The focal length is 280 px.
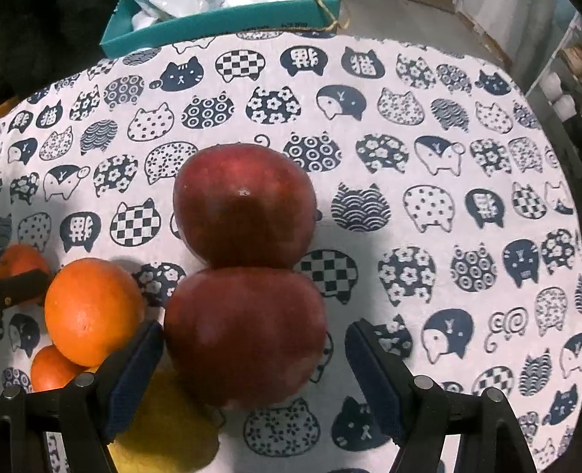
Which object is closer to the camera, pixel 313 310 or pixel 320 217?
pixel 313 310

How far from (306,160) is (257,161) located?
8.1 centimetres

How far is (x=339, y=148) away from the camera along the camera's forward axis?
19.3cm

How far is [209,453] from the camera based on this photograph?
0.092 meters

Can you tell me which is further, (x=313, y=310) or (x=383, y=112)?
(x=383, y=112)

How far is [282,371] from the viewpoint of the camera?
95 millimetres

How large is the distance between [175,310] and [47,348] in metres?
0.104

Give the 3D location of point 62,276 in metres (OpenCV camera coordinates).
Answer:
(-0.119, 0.020, 0.109)

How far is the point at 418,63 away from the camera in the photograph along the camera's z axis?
0.205 m

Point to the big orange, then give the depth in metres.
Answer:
(92, 310), 0.104 metres

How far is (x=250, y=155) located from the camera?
117mm

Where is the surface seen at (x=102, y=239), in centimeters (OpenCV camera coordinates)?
(-13.4, 0.1, 16.6)

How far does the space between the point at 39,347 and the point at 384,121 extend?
320 millimetres

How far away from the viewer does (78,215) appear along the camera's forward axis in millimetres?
168

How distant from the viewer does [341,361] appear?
148mm

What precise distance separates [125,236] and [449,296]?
0.731 feet

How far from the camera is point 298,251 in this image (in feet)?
0.416

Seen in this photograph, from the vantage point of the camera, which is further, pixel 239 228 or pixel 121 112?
pixel 121 112
